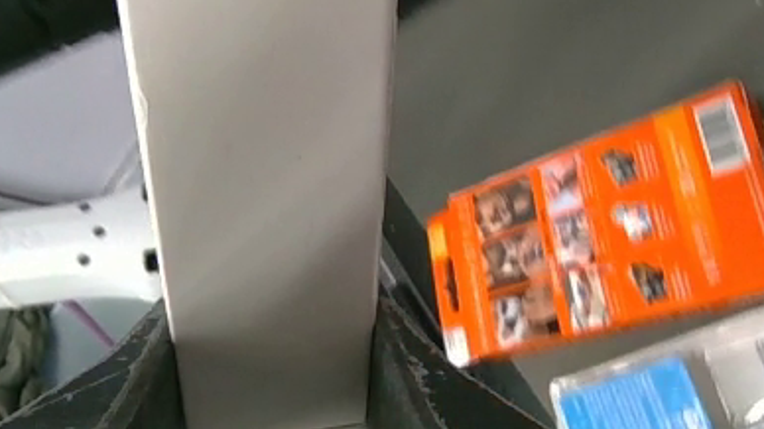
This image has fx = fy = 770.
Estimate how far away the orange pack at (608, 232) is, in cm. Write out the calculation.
Physical size ≈ 10.0 cm
Endpoints: (587, 141), (631, 325)
Apparent size = sqrt((631 - 587)^2 + (325 - 141)^2) = 189 px
Depth = focal length * physical size / apparent size = 770 * 10.0 / 189 = 40.7 cm
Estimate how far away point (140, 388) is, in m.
0.098
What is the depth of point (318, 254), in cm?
11.2
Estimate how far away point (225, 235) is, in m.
0.107
